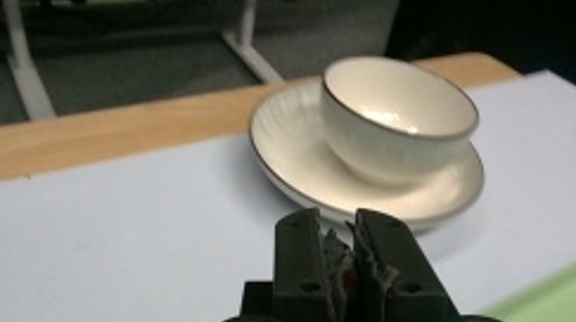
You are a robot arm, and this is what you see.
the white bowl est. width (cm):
11
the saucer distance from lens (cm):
39
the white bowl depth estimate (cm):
41
